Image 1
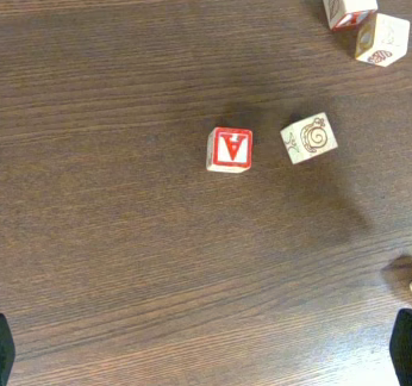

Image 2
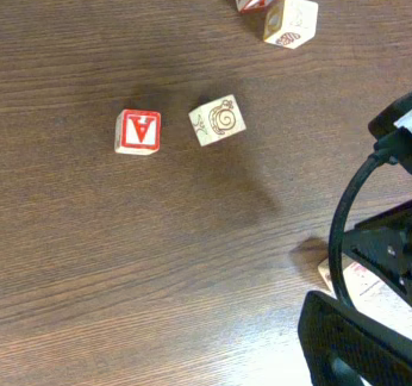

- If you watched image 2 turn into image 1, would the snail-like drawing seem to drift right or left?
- Right
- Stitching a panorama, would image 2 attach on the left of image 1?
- No
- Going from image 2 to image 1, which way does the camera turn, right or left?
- Left
